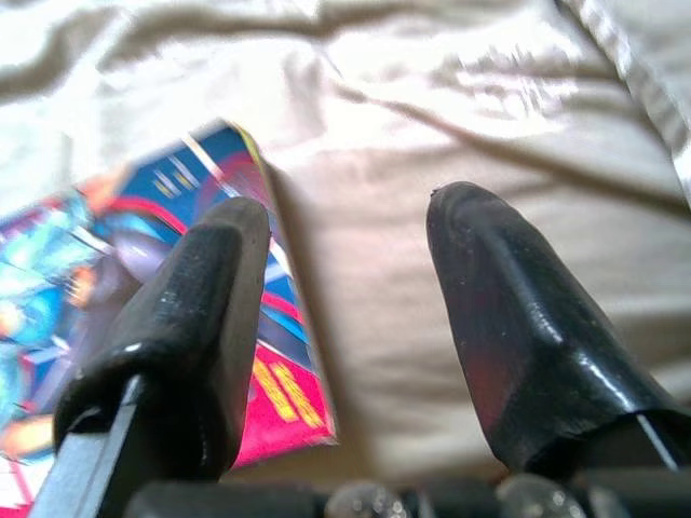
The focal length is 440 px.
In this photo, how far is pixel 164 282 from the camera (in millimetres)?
62

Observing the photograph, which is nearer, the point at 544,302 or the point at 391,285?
the point at 544,302

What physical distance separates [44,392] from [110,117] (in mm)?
148

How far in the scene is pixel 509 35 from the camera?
0.22 meters

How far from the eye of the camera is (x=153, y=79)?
0.25 metres

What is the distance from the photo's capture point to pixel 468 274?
0.07 metres

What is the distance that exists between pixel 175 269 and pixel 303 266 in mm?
140

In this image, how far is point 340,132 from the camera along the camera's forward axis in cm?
22.4

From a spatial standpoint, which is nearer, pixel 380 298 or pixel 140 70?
pixel 380 298

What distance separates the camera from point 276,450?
171mm

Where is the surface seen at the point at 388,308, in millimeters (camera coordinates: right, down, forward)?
(21, 23, 191)

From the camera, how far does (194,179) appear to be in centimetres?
21.6

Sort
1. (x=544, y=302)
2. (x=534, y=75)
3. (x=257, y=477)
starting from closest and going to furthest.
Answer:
(x=544, y=302) → (x=257, y=477) → (x=534, y=75)

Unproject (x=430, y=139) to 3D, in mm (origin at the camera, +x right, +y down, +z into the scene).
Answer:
(45, -57, 214)

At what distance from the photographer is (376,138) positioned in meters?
0.22

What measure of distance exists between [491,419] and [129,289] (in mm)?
184

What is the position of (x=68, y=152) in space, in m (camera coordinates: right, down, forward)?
(-0.150, -0.056, 0.239)

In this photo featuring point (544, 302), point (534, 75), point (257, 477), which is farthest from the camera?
point (534, 75)

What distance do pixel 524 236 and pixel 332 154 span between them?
0.16m

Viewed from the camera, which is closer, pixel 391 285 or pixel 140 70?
pixel 391 285

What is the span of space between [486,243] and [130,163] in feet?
0.69

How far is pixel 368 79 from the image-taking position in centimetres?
23.2

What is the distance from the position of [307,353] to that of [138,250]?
0.10 meters
